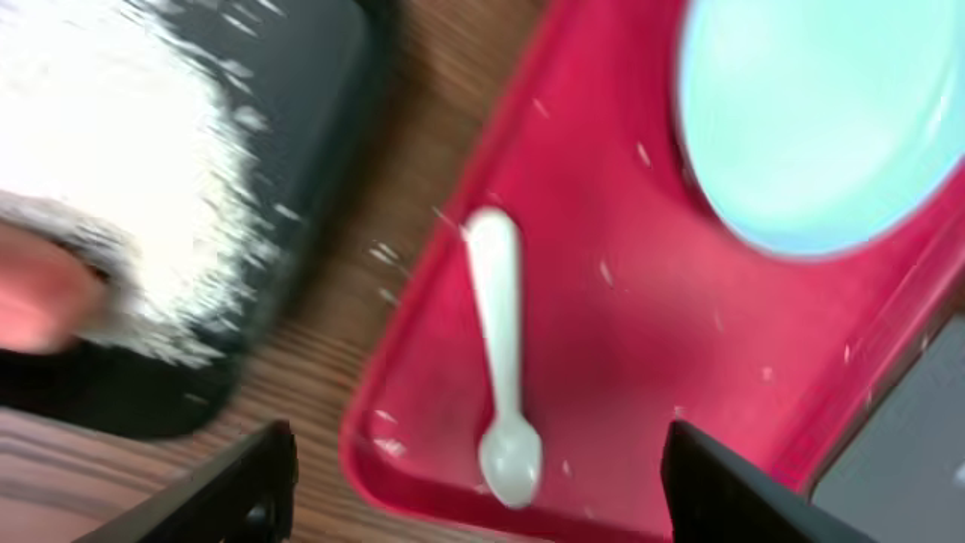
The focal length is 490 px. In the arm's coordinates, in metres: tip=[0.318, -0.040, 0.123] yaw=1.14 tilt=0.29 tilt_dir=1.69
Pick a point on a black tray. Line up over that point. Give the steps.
Black tray: pixel (320, 55)
Where the gripper would land: (406, 259)
Gap right in the image ≈ -0.030 m
Gap up in the image ≈ 0.083 m
Image right, in the arm's axes = (cos(yaw), sin(yaw)) = (cos(1.14), sin(1.14)) = (0.418, 0.909)
Image up, in the arm's axes = (-sin(yaw), cos(yaw)) = (-0.909, 0.418)
Move = gap right · image right + gap up · image up = -0.030 · (0.418, 0.909) + 0.083 · (-0.909, 0.418) = (-0.088, 0.007) m
Goal = tip + move = (0.318, -0.040) + (-0.088, 0.007) = (0.230, -0.033) m
Distance to move = √((-0.088)² + 0.007²) = 0.088 m
Lined up before the move (within 0.02 m)? 0.088 ≥ 0.02, so no
